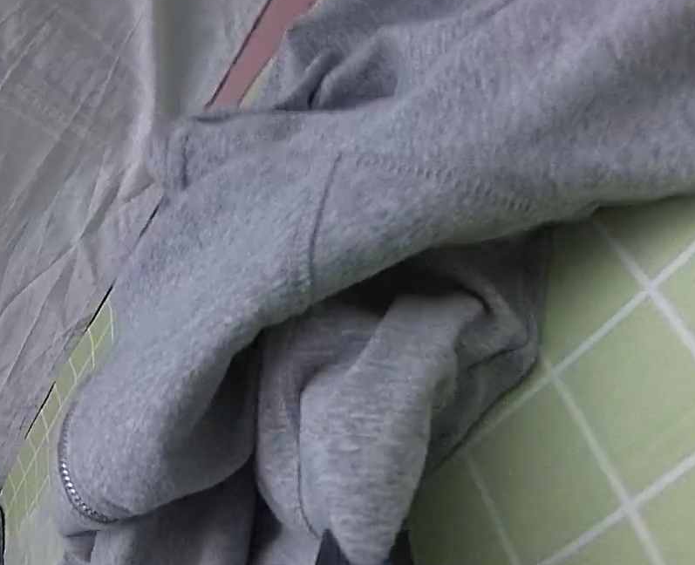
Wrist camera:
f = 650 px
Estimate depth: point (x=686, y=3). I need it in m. around 0.145 meters
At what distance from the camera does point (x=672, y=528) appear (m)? around 0.139 meters
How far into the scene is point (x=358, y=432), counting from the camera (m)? around 0.133 meters
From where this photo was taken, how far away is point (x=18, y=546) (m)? around 0.543 meters
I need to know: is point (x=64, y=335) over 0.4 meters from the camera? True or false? true
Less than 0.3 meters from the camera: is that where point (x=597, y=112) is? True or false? true
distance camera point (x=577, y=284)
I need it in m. around 0.187 meters
